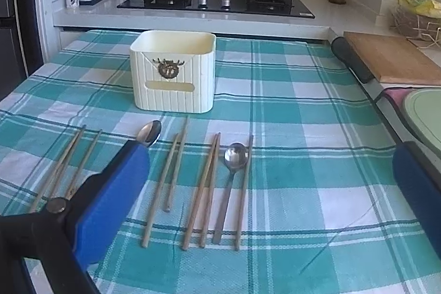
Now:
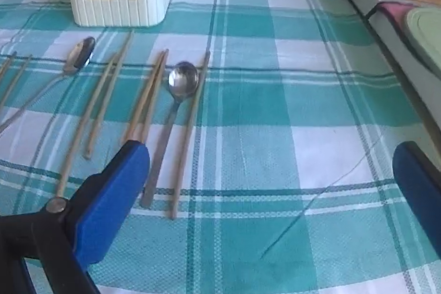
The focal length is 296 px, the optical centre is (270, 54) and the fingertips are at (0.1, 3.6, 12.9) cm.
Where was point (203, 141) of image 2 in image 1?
[254, 199]
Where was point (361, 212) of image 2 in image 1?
[369, 244]
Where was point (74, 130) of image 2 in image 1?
[153, 191]
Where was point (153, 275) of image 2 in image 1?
[224, 287]
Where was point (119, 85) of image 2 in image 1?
[185, 159]
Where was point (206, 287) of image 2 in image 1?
[262, 293]
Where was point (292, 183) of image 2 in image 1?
[320, 225]
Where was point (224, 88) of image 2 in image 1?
[266, 162]
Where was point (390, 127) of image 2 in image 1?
[391, 185]
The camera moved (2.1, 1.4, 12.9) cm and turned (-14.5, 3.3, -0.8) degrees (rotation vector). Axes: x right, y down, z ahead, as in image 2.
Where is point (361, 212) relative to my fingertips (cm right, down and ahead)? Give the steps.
In image 1: (369, 244)
Lens distortion: too large to triangulate
Depth by eye ≈ 23.5 cm
Right of the camera ≈ 8.5 cm
Down from the camera ≈ 14.6 cm
Offset = (right, down, depth) − fingertips = (8.5, 14.6, 23.5) − (0.1, 3.6, 12.9) = (8.4, 11.0, 10.6) cm
Between the fingers? no
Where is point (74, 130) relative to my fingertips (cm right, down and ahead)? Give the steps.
In image 1: (153, 191)
Lens distortion: too large to triangulate
Depth by eye ≈ 25.6 cm
Right of the camera ≈ -20.8 cm
Down from the camera ≈ 8.1 cm
Offset = (right, down, depth) − fingertips = (-20.8, 8.1, 25.6) − (0.1, 3.6, 12.9) = (-20.9, 4.5, 12.7) cm
Between the fingers? no
